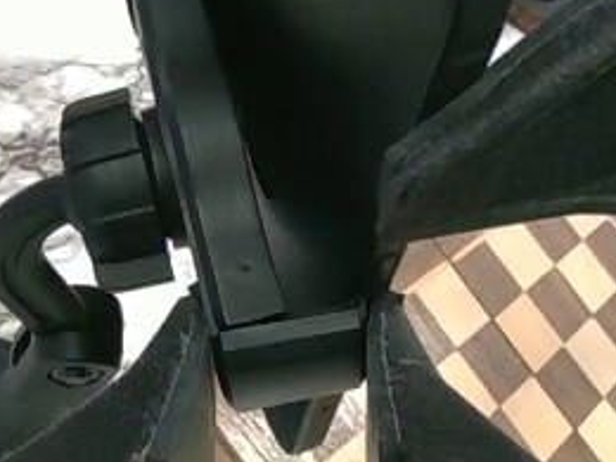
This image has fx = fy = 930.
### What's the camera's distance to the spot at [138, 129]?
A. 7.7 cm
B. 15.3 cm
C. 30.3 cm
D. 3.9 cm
B.

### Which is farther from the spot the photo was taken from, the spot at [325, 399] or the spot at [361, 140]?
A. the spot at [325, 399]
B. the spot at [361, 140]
A.

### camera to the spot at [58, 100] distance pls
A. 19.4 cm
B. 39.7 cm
B.

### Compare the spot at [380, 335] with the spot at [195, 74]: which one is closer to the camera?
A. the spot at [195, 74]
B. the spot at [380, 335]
B.

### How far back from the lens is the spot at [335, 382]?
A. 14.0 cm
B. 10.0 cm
A.

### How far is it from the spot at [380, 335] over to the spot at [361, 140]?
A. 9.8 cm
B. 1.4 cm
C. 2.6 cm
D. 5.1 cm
C.

